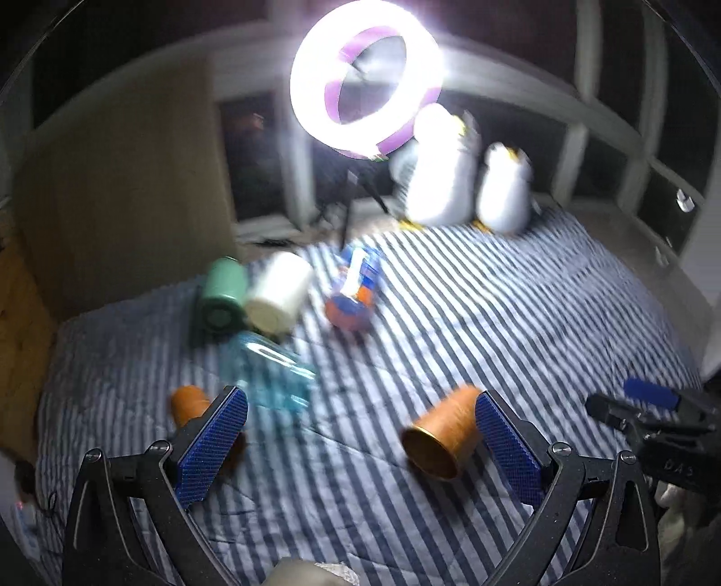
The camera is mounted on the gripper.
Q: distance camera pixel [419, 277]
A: about 18.1 inches
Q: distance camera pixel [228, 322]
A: about 14.2 inches
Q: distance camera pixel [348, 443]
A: about 10.7 inches
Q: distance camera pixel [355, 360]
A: about 13.7 inches
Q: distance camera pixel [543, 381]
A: about 12.4 inches
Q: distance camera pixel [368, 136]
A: about 16.2 inches
